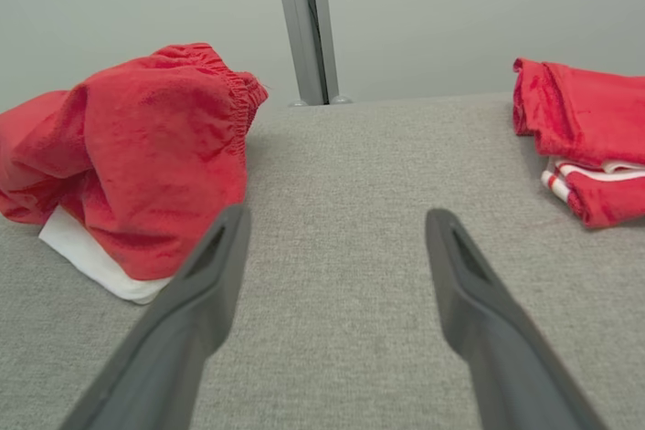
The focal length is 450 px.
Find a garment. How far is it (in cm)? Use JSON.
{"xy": [115, 151], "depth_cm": 19.9}
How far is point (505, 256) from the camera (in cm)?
22.5
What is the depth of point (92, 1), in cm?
65.7
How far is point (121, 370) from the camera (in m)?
0.066
